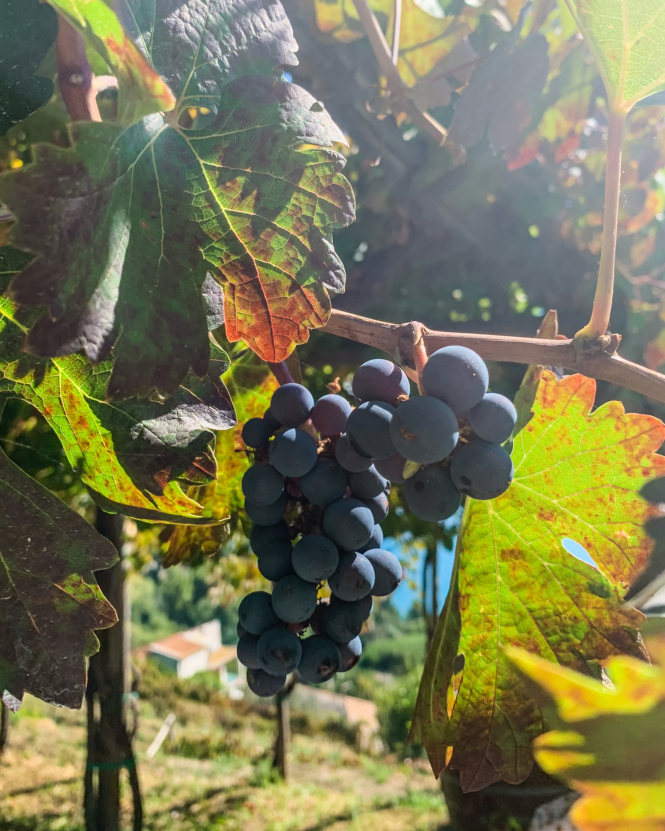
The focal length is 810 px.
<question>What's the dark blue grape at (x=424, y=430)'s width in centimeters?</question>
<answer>Approx. 1.4 cm</answer>
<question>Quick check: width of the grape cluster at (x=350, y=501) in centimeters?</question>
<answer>Approx. 5.3 cm</answer>
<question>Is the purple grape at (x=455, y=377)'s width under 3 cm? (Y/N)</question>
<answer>Y</answer>
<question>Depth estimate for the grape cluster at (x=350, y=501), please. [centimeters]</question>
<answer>Approx. 20.0 cm</answer>
